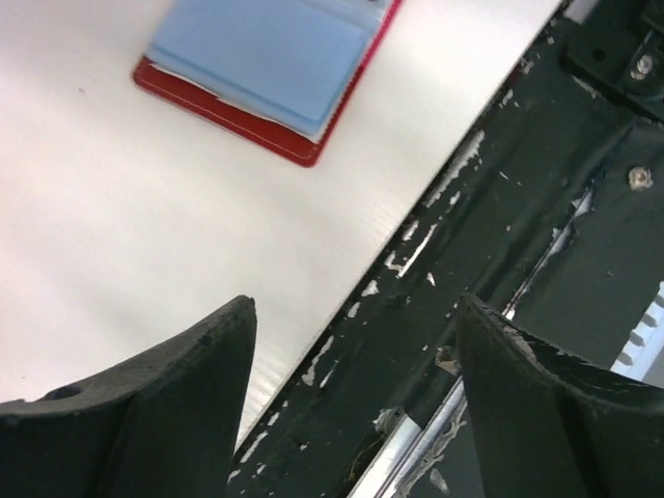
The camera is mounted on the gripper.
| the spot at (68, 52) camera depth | 241 mm. |
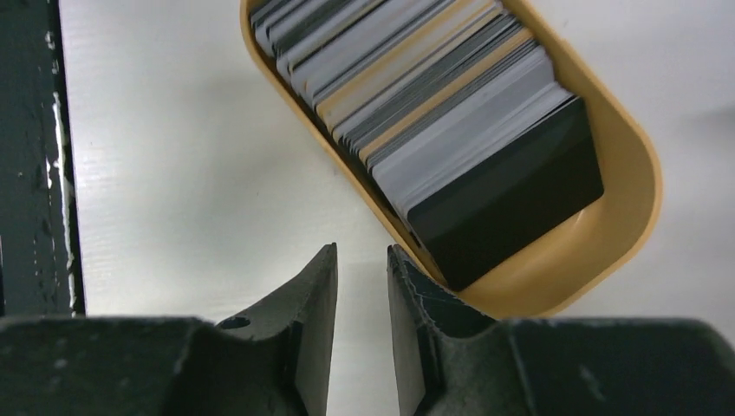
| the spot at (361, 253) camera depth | 193 mm. |
